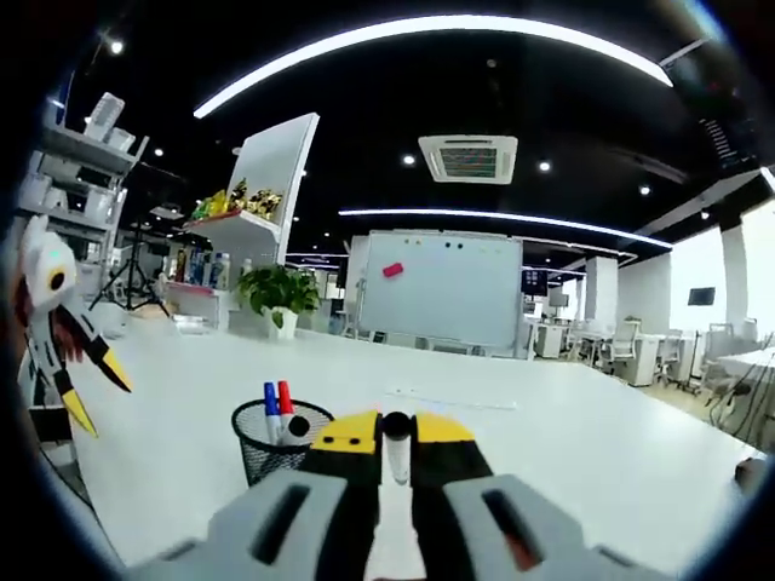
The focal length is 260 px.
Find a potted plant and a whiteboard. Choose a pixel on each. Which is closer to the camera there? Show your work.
Potted plant: pixel (279, 291), depth ≈ 87.8 cm
Whiteboard: pixel (455, 291), depth ≈ 135.4 cm
Comparison: 87.8 < 135.4
Closer to the camera: potted plant
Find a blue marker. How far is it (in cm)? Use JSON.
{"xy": [270, 400], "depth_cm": 19.1}
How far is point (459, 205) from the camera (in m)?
3.998
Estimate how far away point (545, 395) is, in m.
0.531
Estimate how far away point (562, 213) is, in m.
3.499
